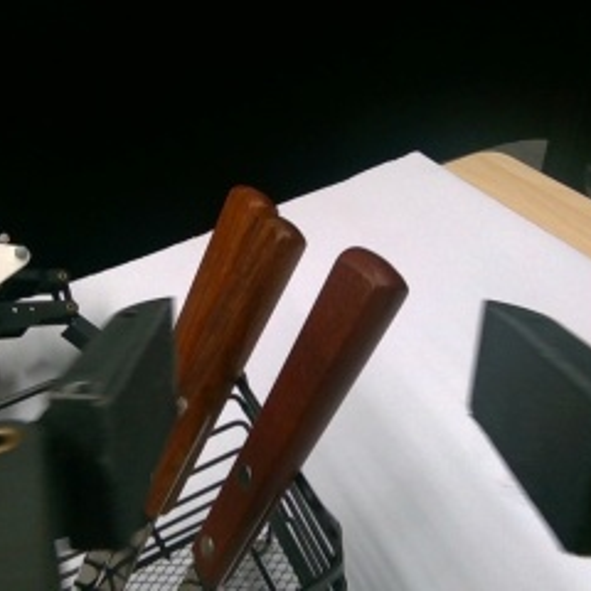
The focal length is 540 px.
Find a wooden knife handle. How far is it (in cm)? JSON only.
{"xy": [363, 294], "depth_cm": 10.5}
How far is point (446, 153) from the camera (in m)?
1.321
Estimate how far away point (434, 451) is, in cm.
29.1
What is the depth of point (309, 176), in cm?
117.5
